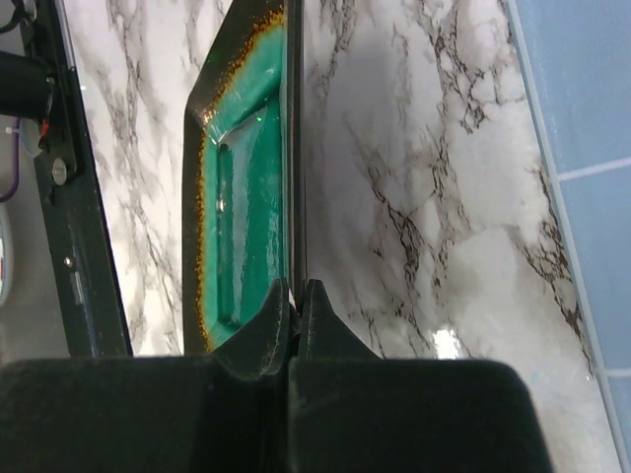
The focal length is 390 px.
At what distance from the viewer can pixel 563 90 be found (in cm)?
16.1

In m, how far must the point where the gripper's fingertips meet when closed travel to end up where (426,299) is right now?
0.088

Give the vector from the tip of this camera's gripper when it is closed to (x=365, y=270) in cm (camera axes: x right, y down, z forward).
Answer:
(3.4, -0.1, 7.8)

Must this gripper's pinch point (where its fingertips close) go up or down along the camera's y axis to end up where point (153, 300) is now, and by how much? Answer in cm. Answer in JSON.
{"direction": "down", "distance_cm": 3.7}

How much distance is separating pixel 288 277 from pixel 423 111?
4.94 inches

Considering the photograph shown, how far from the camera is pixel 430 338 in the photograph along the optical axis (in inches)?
8.22

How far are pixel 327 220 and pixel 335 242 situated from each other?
0.049ft

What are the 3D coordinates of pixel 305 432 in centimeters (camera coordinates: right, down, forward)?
(-0.1, 1.5, 3.0)

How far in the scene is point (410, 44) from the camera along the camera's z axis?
20.0cm

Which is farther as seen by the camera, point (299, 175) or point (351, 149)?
point (351, 149)

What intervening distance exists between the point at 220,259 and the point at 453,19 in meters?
0.196

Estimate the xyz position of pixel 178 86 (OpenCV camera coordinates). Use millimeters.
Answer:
(-111, -121, 306)

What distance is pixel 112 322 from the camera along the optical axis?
403mm

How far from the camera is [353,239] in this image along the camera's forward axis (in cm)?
23.0

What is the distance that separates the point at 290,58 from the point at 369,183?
106mm

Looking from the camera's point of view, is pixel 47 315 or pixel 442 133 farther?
pixel 47 315

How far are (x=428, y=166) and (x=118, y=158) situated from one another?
299 millimetres

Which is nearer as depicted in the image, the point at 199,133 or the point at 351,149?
the point at 351,149

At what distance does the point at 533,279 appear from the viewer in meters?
0.178

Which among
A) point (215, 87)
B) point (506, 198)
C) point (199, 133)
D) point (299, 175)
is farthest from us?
point (199, 133)

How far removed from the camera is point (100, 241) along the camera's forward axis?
0.400 metres

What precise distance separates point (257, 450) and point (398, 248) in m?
0.165

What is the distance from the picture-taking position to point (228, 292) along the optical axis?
25.7 cm

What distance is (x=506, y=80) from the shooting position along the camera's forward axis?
0.177 metres

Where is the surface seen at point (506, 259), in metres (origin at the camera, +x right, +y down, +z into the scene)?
(0.090, 0.010, 0.184)

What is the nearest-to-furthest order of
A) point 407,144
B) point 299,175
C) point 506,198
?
point 299,175 < point 506,198 < point 407,144

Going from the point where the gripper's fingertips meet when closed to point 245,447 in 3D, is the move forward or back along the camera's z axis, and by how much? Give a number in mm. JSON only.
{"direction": "back", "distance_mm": 94}
